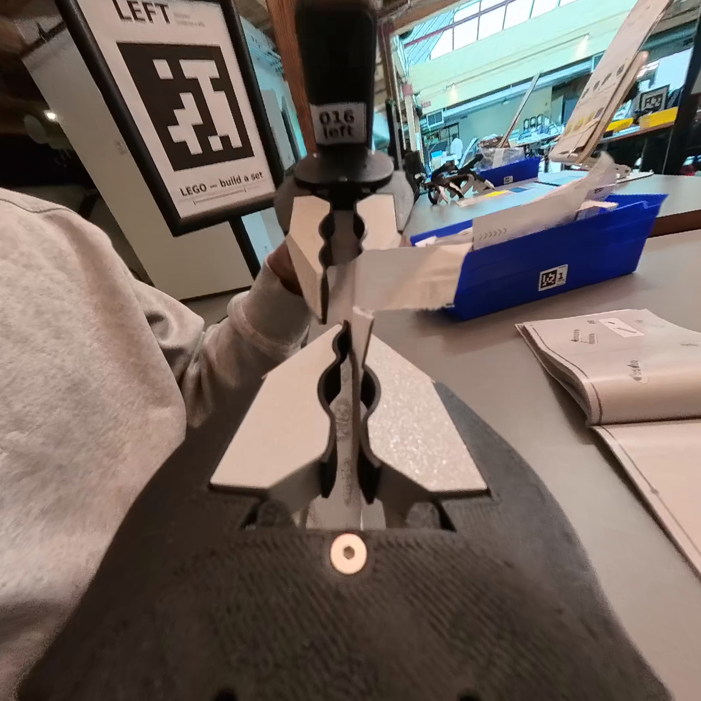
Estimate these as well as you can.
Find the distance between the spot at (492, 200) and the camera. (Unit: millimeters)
1193 millimeters

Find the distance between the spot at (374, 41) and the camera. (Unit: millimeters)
166 millimeters

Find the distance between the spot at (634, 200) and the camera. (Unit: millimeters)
420 millimeters

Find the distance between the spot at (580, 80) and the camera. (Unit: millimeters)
4758 millimeters

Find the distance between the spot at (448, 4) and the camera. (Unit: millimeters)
4291 millimeters

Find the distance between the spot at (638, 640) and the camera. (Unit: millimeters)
136 millimeters

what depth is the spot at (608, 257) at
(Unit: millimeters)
415 millimeters

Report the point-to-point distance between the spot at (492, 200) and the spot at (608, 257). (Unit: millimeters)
938 millimeters

